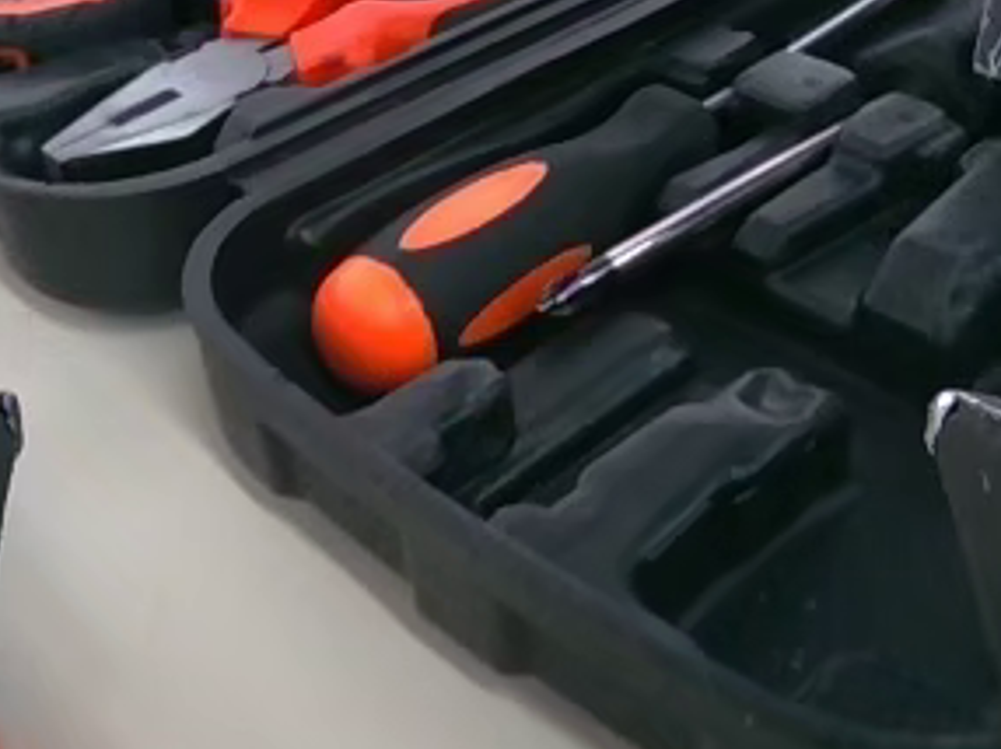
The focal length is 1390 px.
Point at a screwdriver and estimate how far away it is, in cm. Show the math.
Pixel: (463, 264)
Edges: (496, 167), (561, 282)
Size in the image = √((561 - 496)² + (282 - 167)²) = 132 px
Physical size ≈ 2.1 cm
Distance from the camera = focal length × physical size / size in the image = 1390 × 2.1 / 132 = 22.1 cm
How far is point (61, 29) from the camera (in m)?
0.27
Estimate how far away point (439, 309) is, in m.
0.20
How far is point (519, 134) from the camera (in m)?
0.24
